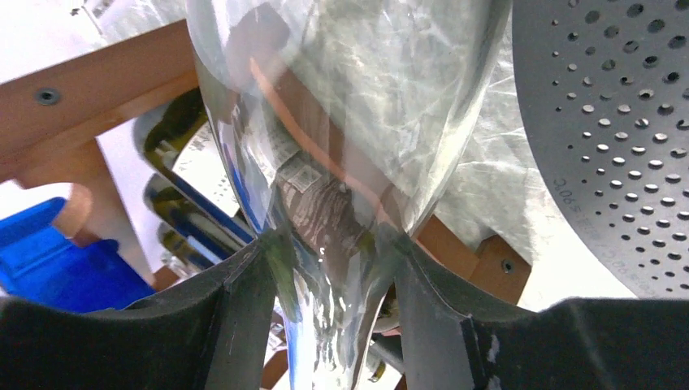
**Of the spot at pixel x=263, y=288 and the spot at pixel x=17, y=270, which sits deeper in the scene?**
the spot at pixel x=17, y=270

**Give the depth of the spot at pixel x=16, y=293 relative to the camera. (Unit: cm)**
22.2 centimeters

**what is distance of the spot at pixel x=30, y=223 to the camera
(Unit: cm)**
24.1 centimeters

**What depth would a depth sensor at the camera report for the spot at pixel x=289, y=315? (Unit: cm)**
12.7 centimeters

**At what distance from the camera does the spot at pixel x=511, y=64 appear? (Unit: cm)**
14.7 centimeters

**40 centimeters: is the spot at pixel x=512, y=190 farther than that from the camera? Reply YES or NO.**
NO

